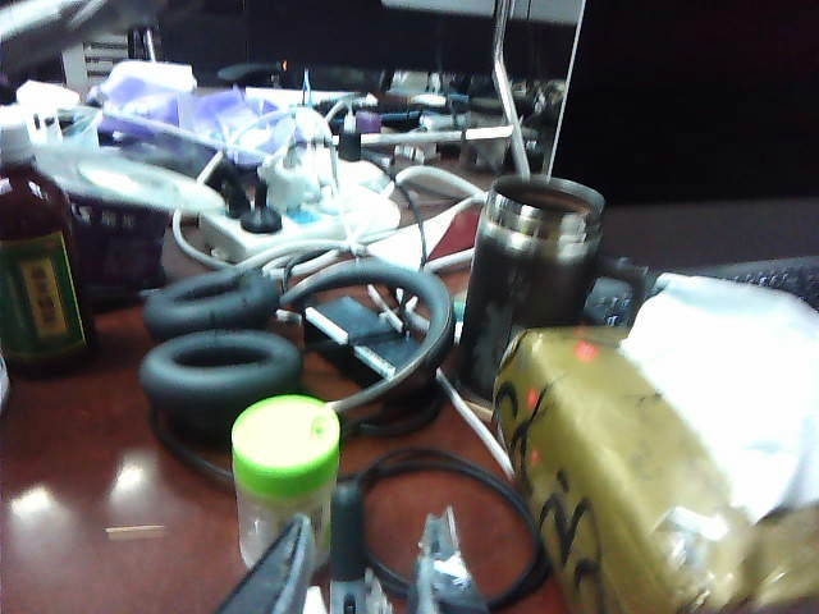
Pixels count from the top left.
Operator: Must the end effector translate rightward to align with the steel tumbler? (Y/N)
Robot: Y
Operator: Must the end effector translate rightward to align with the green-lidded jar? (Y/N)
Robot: N
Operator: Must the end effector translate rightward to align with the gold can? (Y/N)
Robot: Y
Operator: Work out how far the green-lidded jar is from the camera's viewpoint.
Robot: The camera is 26.5 cm from the green-lidded jar.
